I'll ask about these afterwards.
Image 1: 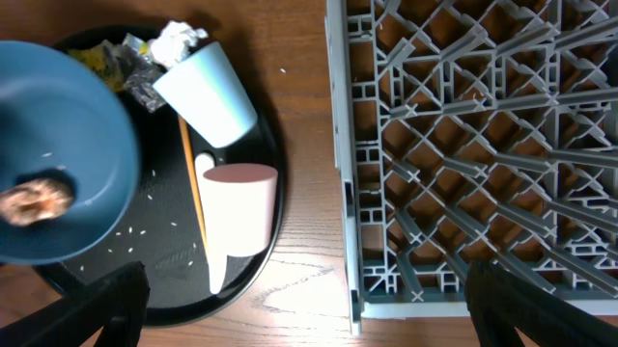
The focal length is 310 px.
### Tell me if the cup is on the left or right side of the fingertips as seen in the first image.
left

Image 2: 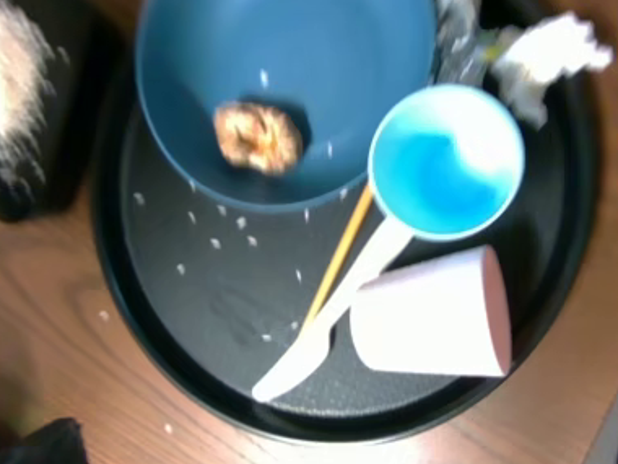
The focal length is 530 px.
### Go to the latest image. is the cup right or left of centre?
right

